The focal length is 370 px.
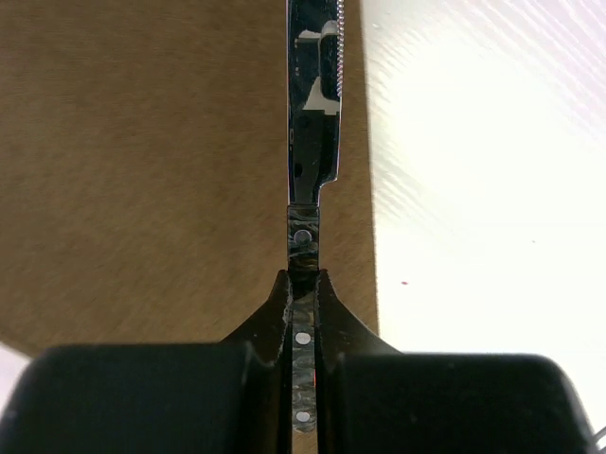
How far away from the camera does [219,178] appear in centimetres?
20.7

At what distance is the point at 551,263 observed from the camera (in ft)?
0.759

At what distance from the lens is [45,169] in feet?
0.669

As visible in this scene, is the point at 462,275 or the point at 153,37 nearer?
the point at 153,37

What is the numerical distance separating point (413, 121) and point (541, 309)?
0.504ft

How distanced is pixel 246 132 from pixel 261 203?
0.040m

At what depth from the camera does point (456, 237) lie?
0.735ft

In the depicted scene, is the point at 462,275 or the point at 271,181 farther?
the point at 462,275

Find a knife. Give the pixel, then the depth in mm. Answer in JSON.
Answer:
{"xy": [312, 142], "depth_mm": 123}

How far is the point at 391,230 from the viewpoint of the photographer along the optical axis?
222mm

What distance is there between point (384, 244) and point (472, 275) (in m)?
0.061

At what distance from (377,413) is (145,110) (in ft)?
0.665

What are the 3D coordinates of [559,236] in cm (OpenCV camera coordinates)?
(15.4, 0.5, 22.5)

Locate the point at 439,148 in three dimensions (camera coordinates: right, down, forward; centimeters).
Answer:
(7.3, -4.5, 20.6)

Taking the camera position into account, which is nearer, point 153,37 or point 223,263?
point 153,37

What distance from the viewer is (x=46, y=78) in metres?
0.188

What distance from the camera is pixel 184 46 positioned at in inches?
7.26

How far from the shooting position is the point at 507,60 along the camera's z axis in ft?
0.626

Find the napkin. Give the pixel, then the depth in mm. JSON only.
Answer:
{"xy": [142, 170], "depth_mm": 205}
